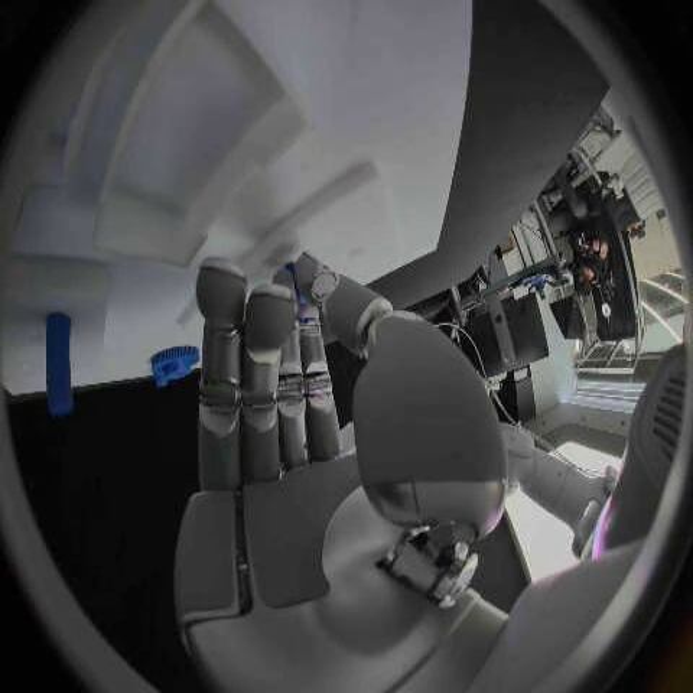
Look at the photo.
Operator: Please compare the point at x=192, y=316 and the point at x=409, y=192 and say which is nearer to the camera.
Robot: the point at x=409, y=192
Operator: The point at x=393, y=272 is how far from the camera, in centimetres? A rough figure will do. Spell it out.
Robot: twenty-five centimetres
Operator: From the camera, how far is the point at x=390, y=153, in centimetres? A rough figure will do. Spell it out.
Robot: seven centimetres
